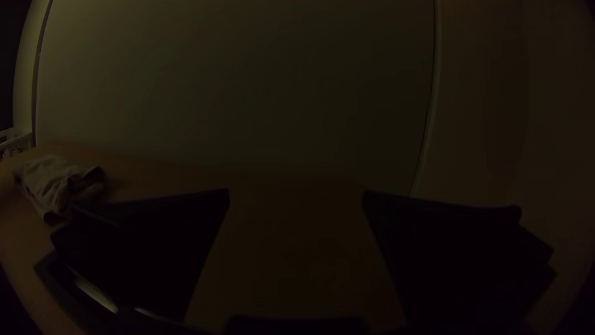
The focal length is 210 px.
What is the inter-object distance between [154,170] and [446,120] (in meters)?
0.891

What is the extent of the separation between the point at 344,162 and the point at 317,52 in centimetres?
33.1

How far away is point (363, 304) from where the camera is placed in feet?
0.600

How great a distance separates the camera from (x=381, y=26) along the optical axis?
55.5 cm

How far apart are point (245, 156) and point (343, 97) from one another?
32.6 centimetres

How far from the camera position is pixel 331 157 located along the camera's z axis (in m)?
0.623

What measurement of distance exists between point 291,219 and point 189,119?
1.335ft

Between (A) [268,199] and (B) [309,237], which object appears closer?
(B) [309,237]

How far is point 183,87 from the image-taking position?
1.752 feet

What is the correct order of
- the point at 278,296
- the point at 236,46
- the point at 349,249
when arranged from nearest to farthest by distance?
the point at 278,296 < the point at 349,249 < the point at 236,46

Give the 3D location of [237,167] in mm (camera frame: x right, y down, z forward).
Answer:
(-171, 76, 596)

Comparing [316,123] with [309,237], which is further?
[316,123]

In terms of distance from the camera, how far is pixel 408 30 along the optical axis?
1.853 ft

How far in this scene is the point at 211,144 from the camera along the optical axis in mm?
576

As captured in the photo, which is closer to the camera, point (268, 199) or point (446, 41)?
point (268, 199)

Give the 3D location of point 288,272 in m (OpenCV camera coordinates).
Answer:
(-0.010, 0.165, 0.232)

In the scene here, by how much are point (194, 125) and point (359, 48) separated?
52.6cm

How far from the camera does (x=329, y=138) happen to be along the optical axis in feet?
2.001

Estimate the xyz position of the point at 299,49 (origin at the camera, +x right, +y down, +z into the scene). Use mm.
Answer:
(9, -252, 549)

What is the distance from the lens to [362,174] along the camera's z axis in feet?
2.132

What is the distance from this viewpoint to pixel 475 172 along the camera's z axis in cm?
49.8

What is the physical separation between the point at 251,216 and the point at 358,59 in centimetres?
50.3

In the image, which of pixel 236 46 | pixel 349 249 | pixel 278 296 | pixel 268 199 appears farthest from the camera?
pixel 236 46
